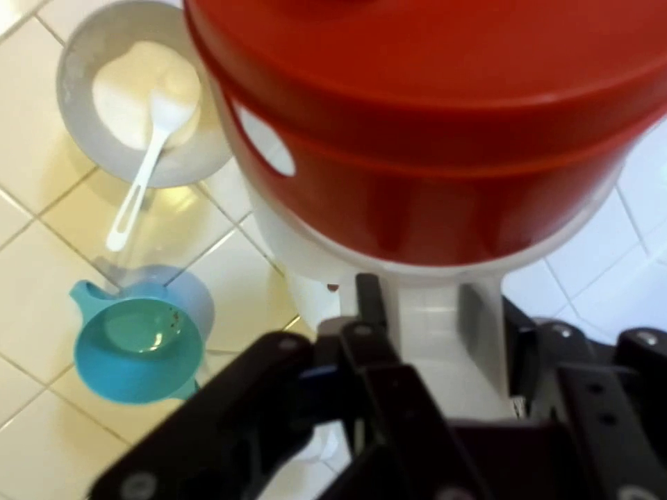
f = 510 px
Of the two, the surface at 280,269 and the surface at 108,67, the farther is the surface at 280,269.
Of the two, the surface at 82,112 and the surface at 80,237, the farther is the surface at 80,237.
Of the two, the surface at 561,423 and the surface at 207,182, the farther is the surface at 207,182.
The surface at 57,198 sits 41.0 centimeters from the camera.
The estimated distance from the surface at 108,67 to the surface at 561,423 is 38.3 centimeters.
